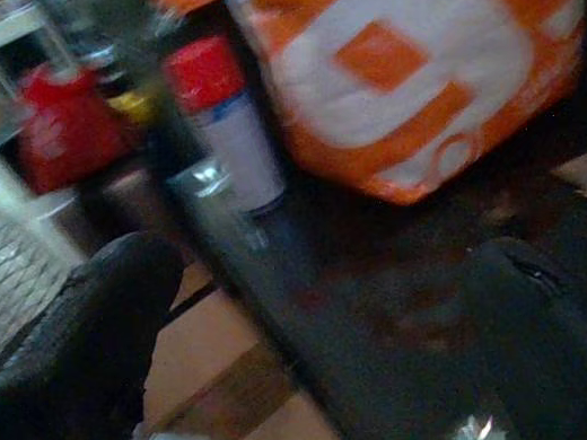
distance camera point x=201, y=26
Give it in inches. 15.3
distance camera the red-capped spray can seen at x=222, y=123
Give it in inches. 17.2
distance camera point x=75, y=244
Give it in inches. 36.1
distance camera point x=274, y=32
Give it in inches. 13.9
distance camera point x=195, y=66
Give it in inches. 15.7
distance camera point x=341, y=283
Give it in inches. 15.9
